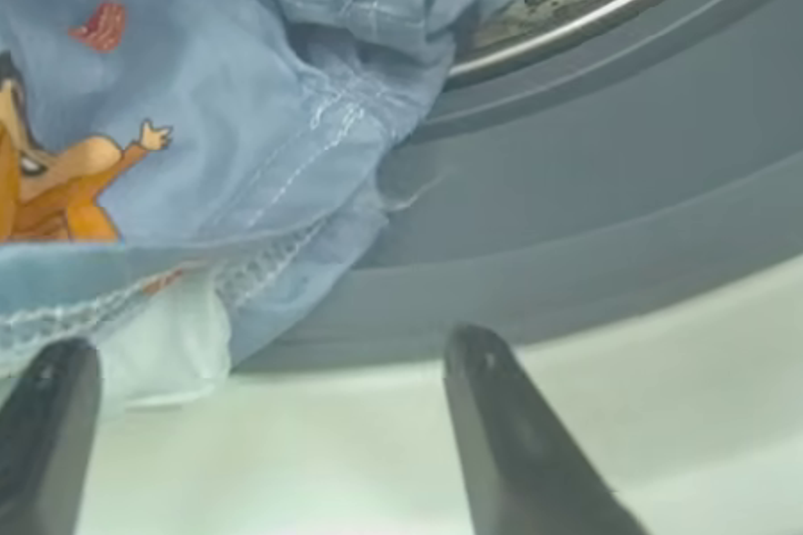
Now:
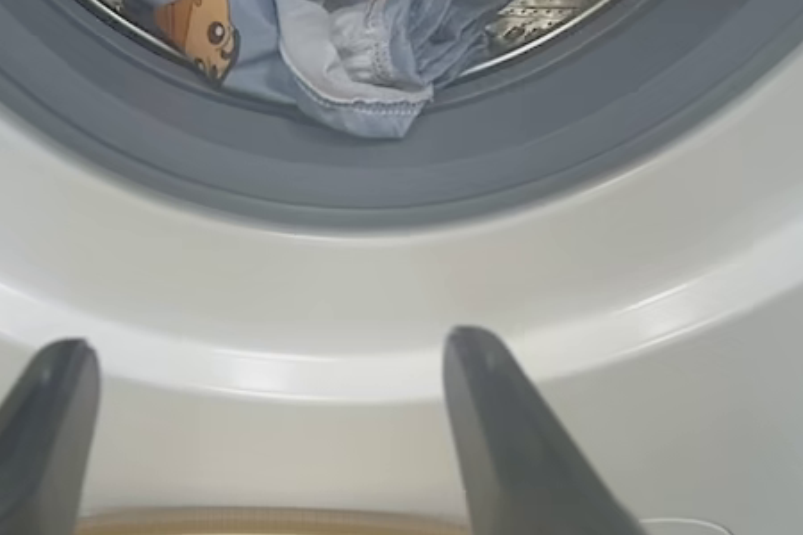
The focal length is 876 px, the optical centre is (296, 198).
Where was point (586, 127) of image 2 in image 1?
[722, 201]
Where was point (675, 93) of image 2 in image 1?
out of view
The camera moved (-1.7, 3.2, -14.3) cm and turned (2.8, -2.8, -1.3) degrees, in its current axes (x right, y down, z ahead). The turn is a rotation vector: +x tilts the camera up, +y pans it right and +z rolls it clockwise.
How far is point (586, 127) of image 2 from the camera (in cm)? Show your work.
In image 1: (722, 201)
Lens distortion: small
Corrected for the turn = (722, 201) rotated by (-2.8, 2.8, 1.3) degrees = (776, 255)
Disparity in x = 776 - 586 = 190 px
Pixels from centre = 776 - 296 = 480 px
Depth = (focal length * move right - pixels from centre * move ahead) / disparity = (876 * (-1.7) - 480 * (-14.3)) / 190 = (-1489.2 - (-6864)) / 190 = 5374.8 / 190 = 28.3 cm
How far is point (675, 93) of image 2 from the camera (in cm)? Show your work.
In image 1: out of view, so can't triangulate
Depth: about 27.3 cm
